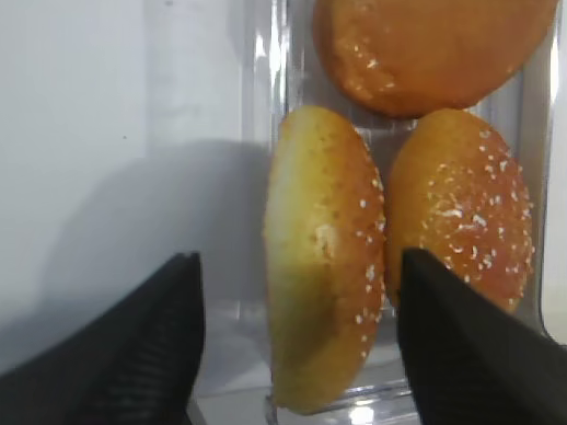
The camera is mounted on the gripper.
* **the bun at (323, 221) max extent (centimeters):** 8
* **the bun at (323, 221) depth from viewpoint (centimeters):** 13
